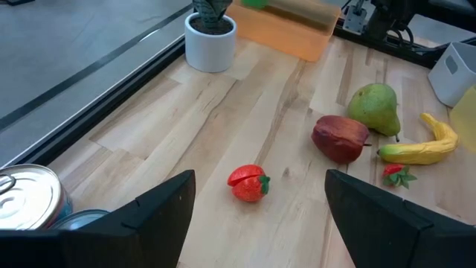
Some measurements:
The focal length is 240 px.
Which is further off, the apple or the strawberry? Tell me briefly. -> The apple is the more distant one.
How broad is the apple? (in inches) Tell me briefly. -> 2.9 in wide.
